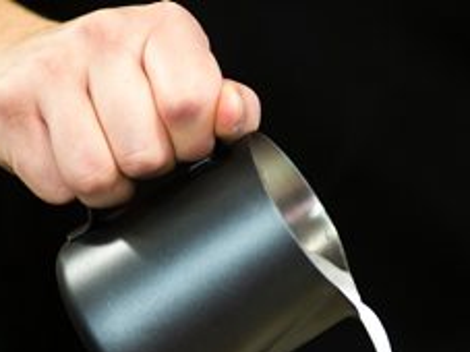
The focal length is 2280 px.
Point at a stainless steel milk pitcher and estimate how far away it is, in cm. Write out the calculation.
Location: (203, 278)
Edge pixels: (90, 348), (321, 206)
Size in the image = √((321 − 90)² + (348 − 206)²) = 271 px
Actual size ≈ 10.5 cm
Depth = focal length × actual size ÷ size in the image = 2280 × 10.5 ÷ 271 = 88.3 cm
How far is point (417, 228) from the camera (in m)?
1.157
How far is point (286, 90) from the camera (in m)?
1.135
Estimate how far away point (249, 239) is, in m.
0.865
